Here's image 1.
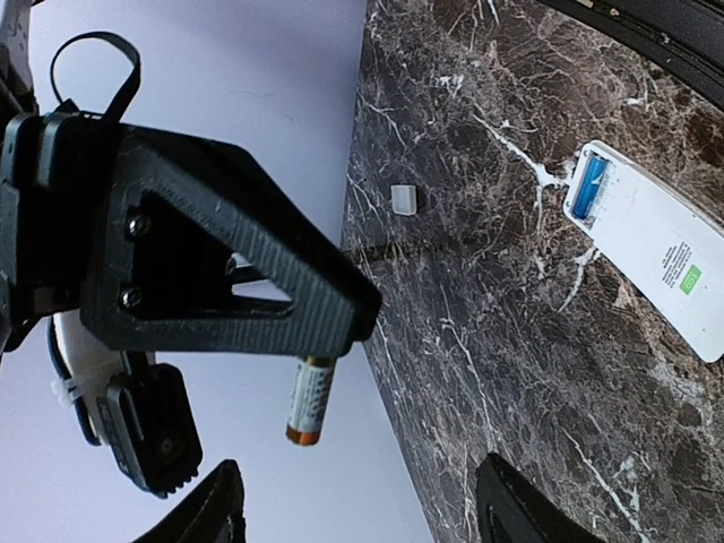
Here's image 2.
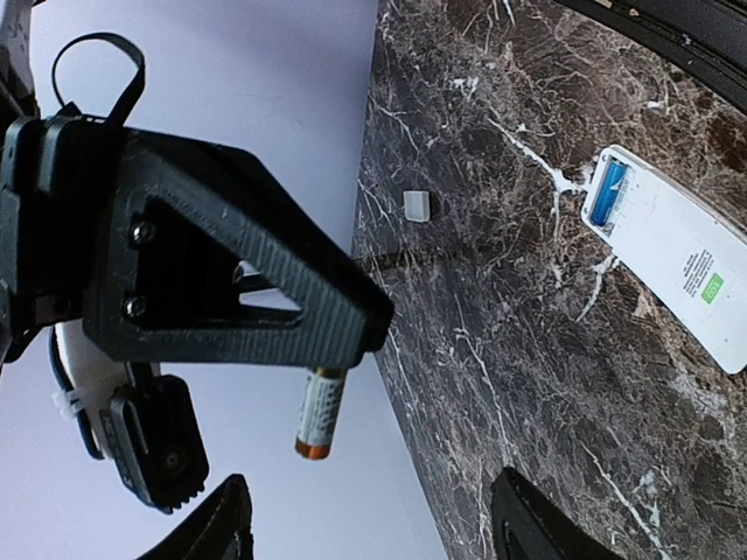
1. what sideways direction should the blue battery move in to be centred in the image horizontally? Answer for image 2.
left
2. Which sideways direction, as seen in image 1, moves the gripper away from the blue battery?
left
